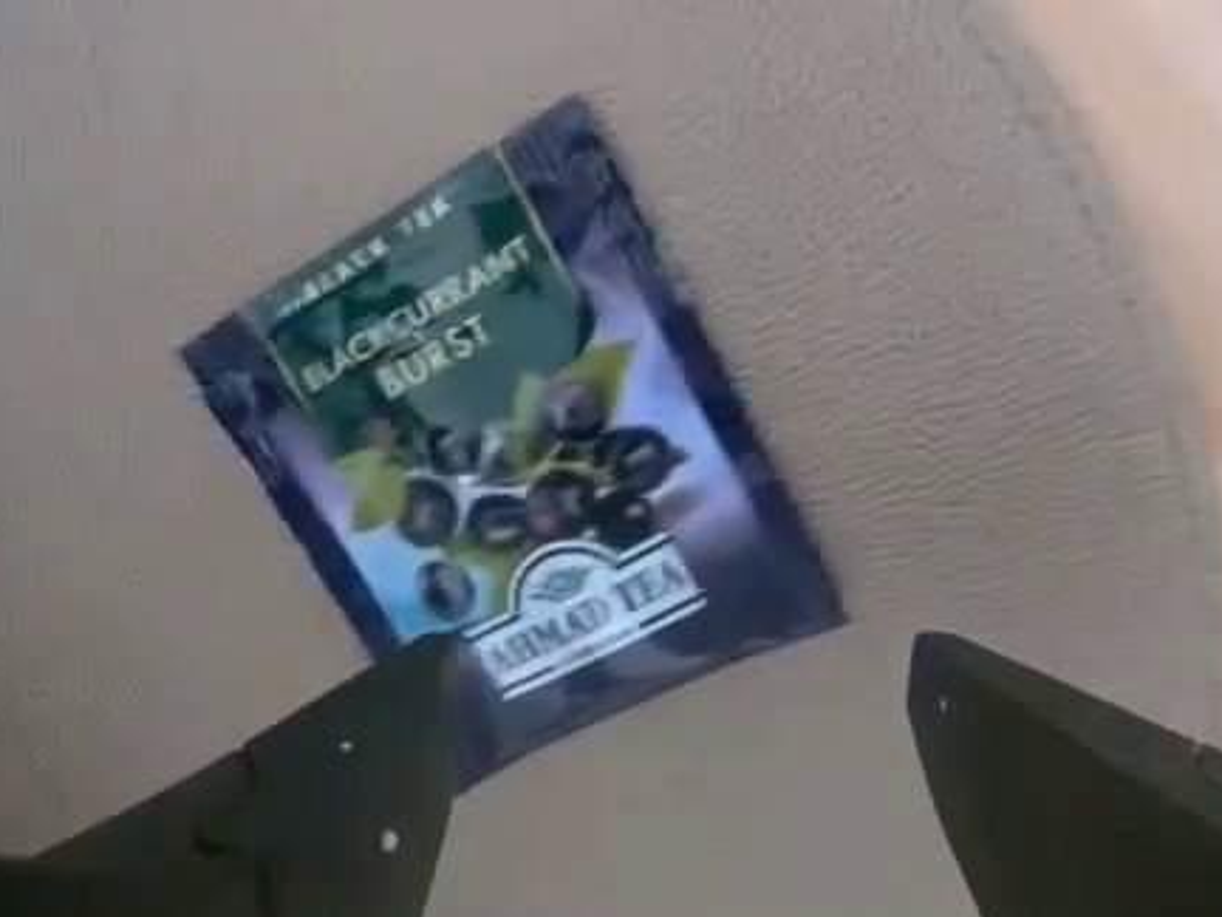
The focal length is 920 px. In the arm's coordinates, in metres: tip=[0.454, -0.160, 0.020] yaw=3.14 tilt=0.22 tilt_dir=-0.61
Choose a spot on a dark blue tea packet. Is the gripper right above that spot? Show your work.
Dark blue tea packet: pixel (510, 482)
Spot straight below the gripper: (709, 614)
Error right in the image ≈ -0.028 m
Error up in the image ≈ 0.018 m
Image right, in the arm's axes = (cos(yaw), sin(yaw)) = (cos(3.14), sin(3.14)) = (-1.000, 0.002)
Image up, in the arm's axes = (-sin(yaw), cos(yaw)) = (-0.002, -1.000)
Move = error right × image right + error up × image up = -0.028 × (-1.000, 0.002) + 0.018 × (-0.002, -1.000) = (0.028, -0.018) m
New position = tip + move = (0.454, -0.160) + (0.028, -0.018) = (0.482, -0.178) m
Distance to move = √(0.028² + (-0.018)²) = 0.033 m
Lined up (within 0.02 m)? 0.033 ≥ 0.02, so no
